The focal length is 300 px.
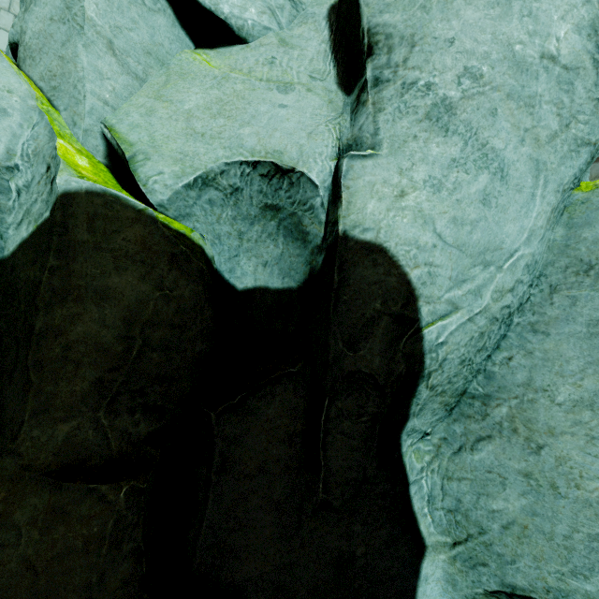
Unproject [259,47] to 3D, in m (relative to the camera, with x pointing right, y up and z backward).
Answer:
(-0.36, 2.27, -2.69)

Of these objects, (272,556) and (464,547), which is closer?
(272,556)

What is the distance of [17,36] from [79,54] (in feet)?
4.10

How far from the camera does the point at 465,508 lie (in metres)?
2.31

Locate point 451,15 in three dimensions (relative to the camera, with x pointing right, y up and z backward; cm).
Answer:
(107, 199, -210)

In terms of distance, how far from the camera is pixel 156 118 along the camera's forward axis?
2.34 meters

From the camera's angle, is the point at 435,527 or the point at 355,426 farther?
the point at 435,527

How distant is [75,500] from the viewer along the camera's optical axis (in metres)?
1.65

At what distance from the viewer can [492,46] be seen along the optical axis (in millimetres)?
2084

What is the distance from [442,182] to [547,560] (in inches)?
105

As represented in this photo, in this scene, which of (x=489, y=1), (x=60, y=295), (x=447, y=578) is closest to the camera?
(x=60, y=295)

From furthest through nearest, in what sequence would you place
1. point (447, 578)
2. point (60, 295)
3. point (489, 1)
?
point (447, 578)
point (489, 1)
point (60, 295)

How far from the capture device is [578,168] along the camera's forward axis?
2.27 metres

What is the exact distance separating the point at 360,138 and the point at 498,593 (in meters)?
3.44

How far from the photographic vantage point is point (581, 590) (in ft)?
6.30

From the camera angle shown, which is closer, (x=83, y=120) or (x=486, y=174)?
(x=486, y=174)

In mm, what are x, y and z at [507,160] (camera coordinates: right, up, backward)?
(1471, 982, -2115)

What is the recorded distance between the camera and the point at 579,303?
2.15 meters

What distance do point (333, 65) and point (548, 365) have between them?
118 inches

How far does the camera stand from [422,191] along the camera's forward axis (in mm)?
2070

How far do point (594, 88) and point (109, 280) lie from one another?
11.9 feet

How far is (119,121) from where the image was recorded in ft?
7.57

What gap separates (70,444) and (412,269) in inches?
92.5
